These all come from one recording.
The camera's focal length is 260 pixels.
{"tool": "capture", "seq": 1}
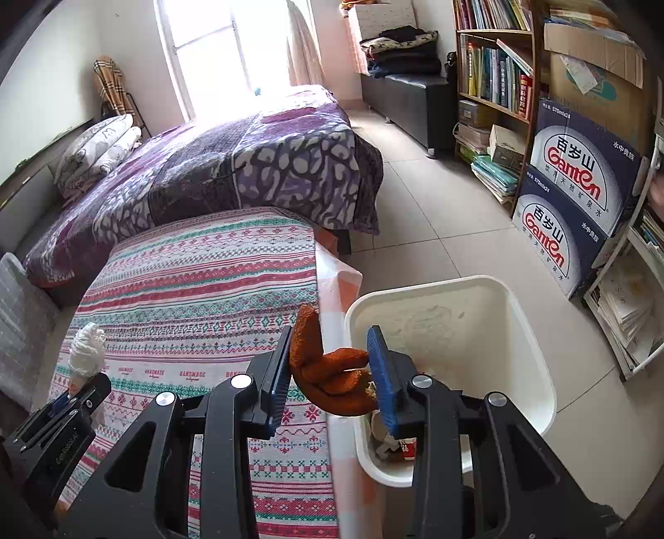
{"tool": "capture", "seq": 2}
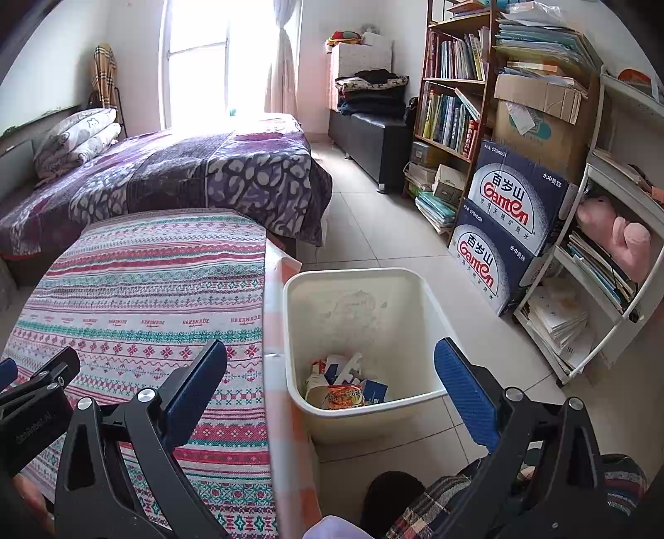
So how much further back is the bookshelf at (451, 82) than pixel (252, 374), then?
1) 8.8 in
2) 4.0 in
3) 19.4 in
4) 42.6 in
3
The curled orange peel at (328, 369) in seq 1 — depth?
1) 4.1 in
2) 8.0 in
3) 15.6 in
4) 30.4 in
1
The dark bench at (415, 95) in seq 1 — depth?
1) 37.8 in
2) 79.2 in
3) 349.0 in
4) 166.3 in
1
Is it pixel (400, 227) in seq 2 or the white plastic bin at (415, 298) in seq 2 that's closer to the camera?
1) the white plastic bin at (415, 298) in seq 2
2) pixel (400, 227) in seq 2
1
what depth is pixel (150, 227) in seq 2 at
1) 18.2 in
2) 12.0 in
1
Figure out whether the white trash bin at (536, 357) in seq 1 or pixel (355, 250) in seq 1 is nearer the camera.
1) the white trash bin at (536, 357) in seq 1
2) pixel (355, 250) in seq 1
1
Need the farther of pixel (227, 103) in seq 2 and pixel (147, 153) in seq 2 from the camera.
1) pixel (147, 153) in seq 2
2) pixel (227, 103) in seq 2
2
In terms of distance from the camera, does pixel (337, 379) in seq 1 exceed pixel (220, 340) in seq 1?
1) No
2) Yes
1
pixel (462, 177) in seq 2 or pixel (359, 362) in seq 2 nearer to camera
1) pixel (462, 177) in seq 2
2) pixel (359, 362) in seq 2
2
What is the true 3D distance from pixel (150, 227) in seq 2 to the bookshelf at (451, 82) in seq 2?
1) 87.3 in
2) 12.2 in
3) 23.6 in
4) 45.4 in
4
